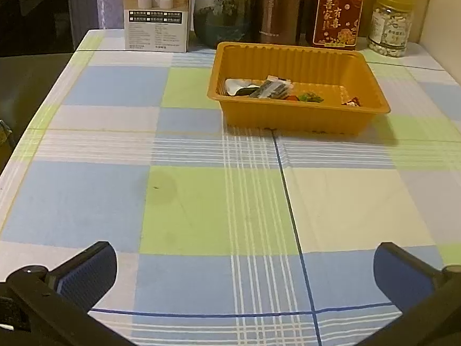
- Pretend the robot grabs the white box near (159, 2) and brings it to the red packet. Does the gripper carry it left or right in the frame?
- right
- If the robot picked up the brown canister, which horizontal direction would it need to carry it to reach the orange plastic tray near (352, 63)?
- right
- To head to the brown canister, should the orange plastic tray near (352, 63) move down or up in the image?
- up
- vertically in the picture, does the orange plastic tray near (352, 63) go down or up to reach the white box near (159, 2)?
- up
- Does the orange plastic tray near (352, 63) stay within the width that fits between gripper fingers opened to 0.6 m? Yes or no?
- yes
